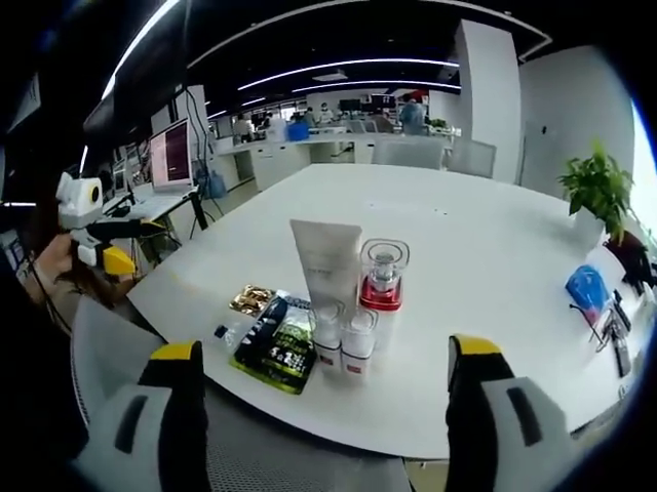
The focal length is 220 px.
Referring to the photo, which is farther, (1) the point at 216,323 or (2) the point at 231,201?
(2) the point at 231,201

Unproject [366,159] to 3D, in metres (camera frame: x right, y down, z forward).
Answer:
(0.446, -0.951, 2.231)

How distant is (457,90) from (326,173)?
5521mm

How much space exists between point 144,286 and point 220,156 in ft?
11.327

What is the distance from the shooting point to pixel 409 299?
12.74 inches

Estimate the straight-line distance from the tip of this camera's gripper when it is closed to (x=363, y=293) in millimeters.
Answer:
58

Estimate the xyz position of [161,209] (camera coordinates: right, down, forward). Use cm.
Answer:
(-47.3, -10.3, 48.3)

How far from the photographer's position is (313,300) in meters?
0.206

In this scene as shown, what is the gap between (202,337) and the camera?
0.286m

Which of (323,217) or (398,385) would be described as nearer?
(398,385)

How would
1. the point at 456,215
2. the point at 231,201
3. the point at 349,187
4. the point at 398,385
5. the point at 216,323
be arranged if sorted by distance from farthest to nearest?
1. the point at 231,201
2. the point at 349,187
3. the point at 456,215
4. the point at 216,323
5. the point at 398,385

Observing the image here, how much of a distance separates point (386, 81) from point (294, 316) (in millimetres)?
6018

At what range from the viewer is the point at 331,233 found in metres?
0.166

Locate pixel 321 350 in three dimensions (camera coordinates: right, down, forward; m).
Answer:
(-0.005, 0.102, 0.193)

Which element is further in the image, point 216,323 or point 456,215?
point 456,215

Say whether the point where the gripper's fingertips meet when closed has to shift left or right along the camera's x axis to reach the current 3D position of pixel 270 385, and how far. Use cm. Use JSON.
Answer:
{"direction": "left", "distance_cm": 8.1}

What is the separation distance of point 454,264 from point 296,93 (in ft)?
20.484

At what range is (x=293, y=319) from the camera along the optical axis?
312 millimetres

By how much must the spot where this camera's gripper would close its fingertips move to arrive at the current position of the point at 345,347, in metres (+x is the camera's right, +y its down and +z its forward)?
(0.005, 0.036, 0.049)

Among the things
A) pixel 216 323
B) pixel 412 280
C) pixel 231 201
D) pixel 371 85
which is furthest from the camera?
pixel 371 85

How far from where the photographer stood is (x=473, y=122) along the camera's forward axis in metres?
1.716

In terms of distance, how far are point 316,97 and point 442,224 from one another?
5996 mm

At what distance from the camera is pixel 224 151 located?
3.162 meters

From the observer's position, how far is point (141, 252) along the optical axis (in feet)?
4.657

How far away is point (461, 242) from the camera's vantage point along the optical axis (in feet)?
1.429

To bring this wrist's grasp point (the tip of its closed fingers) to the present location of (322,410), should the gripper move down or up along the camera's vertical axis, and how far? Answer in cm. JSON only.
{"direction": "down", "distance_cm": 13.3}

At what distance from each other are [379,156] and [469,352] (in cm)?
131.7
